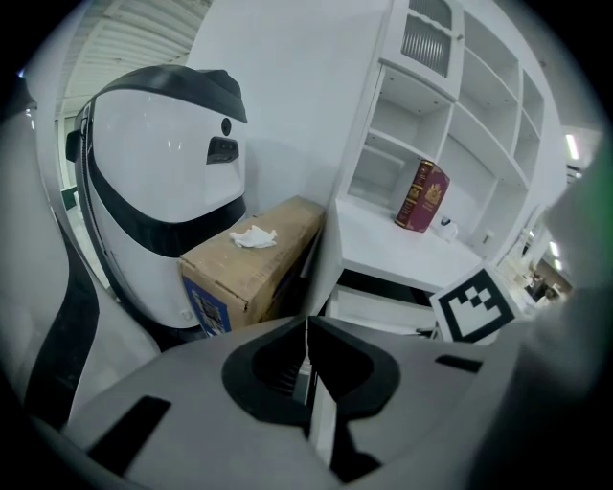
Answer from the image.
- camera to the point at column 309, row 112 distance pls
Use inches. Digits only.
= 21.3
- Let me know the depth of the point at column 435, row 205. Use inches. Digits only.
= 15.9
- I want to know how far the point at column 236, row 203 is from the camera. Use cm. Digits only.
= 54.8
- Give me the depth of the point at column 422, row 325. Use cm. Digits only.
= 31.5
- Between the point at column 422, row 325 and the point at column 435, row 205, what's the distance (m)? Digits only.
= 0.406
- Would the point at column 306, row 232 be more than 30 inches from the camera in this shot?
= No.
